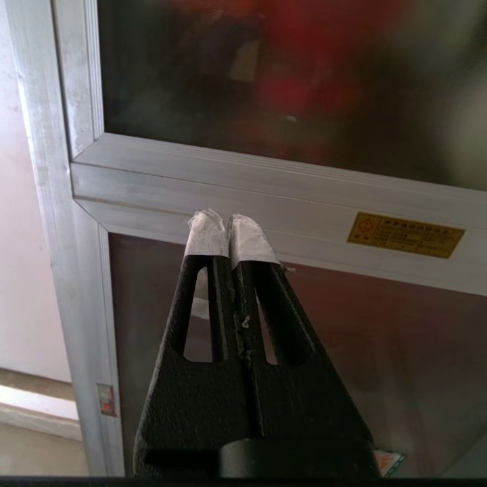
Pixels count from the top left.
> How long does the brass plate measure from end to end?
3.9 in
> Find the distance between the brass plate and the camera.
16.3 in
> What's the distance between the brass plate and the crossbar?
3.2 in
